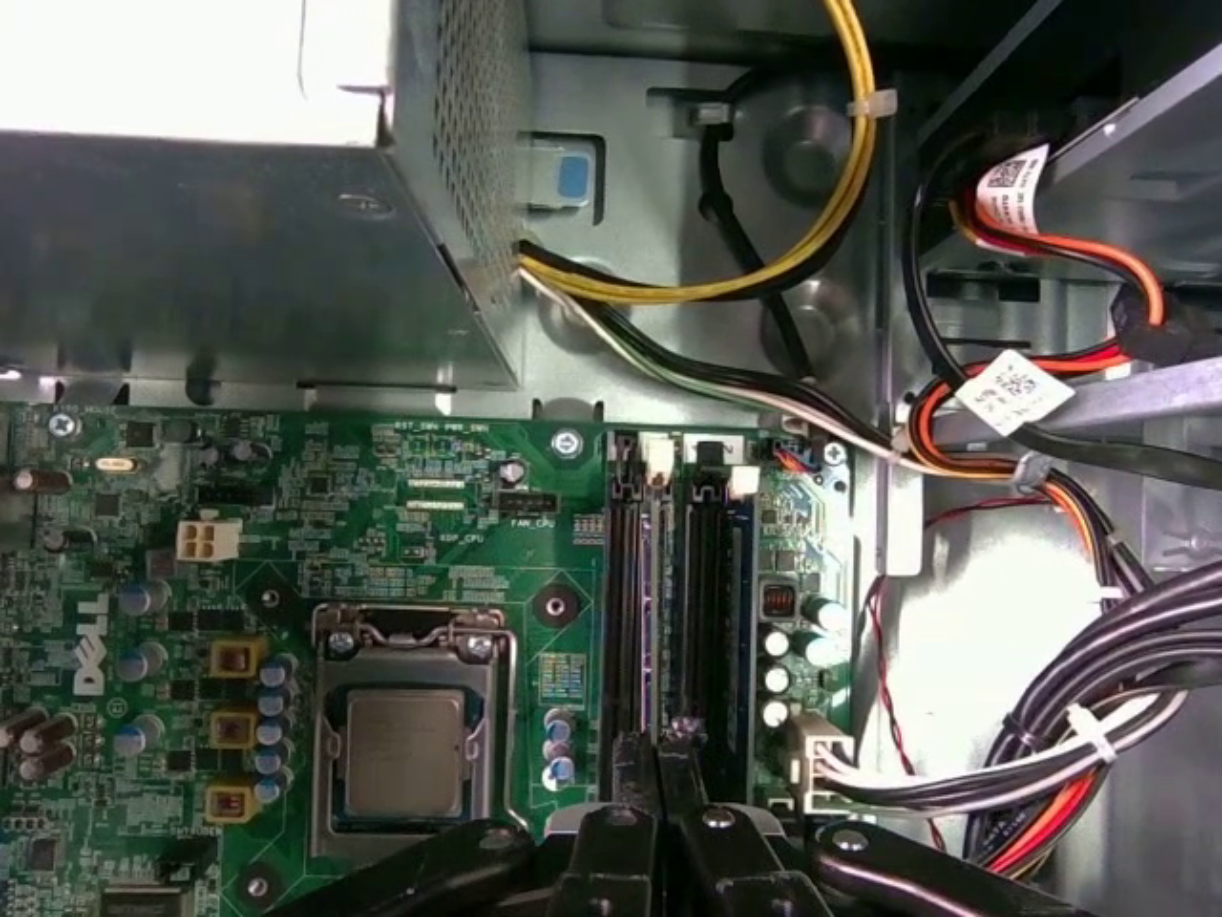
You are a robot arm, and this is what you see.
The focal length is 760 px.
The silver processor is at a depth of 19.4 cm.
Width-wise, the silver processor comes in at 3.2 cm.
